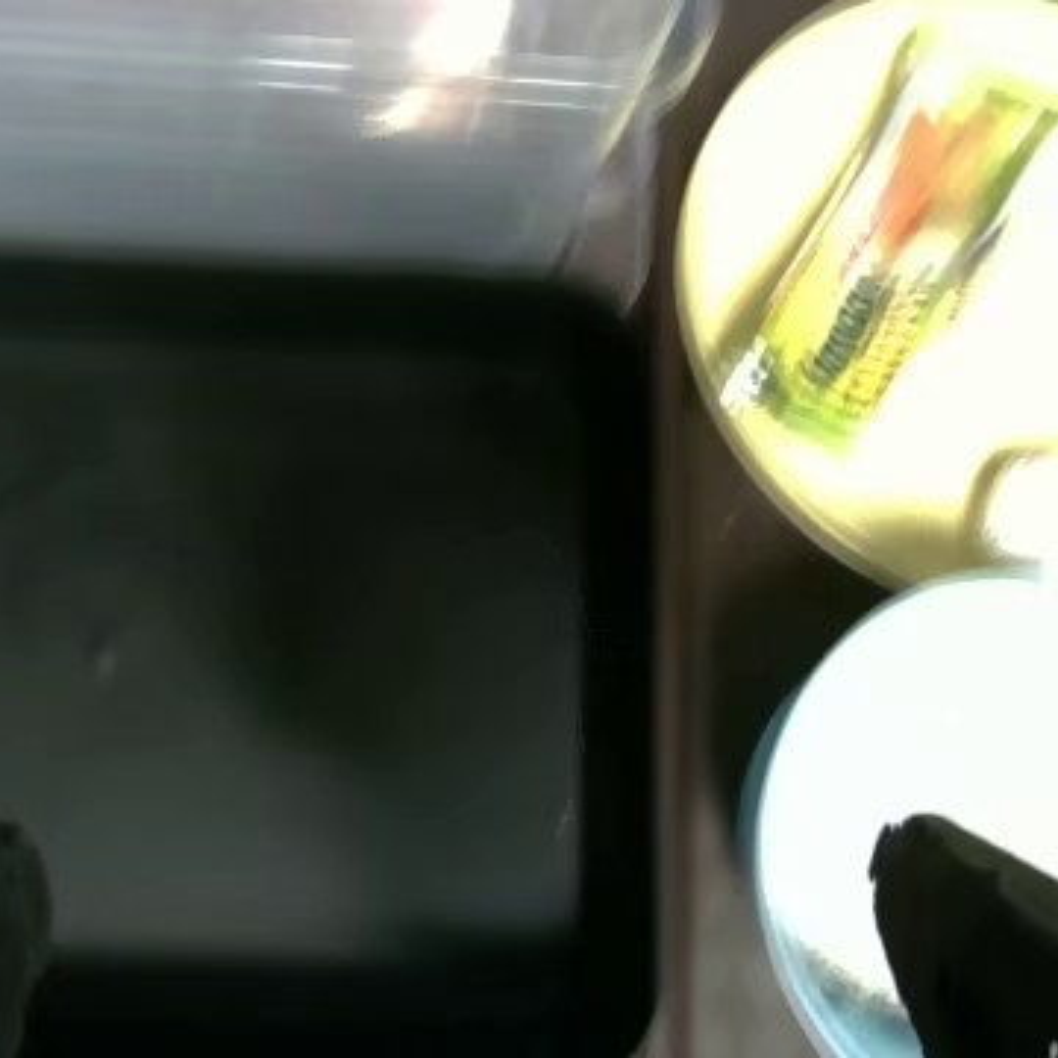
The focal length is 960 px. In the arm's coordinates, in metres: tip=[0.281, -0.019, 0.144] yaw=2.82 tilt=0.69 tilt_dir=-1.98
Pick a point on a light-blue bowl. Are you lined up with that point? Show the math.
Light-blue bowl: pixel (997, 671)
Where the gripper would land if lowered vertically: (403, 798)
Offset right in the picture ≈ 0.155 m
Offset up in the picture ≈ 0.034 m
Picture right, in the arm's axes = (cos(yaw), sin(yaw)) = (cos(2.82), sin(2.82)) = (-0.949, 0.316)
Picture up, in the arm's axes = (-sin(yaw), cos(yaw)) = (-0.316, -0.949)
Move = offset right × picture right + offset up × picture up = 0.155 × (-0.949, 0.316) + 0.034 × (-0.316, -0.949) = (-0.158, 0.017) m
Goal = tip + move = (0.281, -0.019) + (-0.158, 0.017) = (0.123, -0.002) m
Distance to move = √((-0.158)² + 0.017²) = 0.159 m
Lined up (within 0.02 m)? 0.159 ≥ 0.02, so no
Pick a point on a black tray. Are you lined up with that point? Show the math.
Black tray: pixel (116, 553)
Where the gripper would land if lowered vertically: (403, 798)
Offset right in the picture ≈ -0.076 m
Offset up in the picture ≈ 0.060 m
Picture right, in the arm's axes = (cos(yaw), sin(yaw)) = (cos(2.82), sin(2.82)) = (-0.949, 0.316)
Picture up, in the arm's axes = (-sin(yaw), cos(yaw)) = (-0.316, -0.949)
Move = offset right × picture right + offset up × picture up = -0.076 × (-0.949, 0.316) + 0.060 × (-0.316, -0.949) = (0.053, -0.081) m
Goal = tip + move = (0.281, -0.019) + (0.053, -0.081) = (0.334, -0.100) m
Distance to move = √(0.053² + (-0.081)²) = 0.097 m
Lined up (within 0.02 m)? 0.097 ≥ 0.02, so no
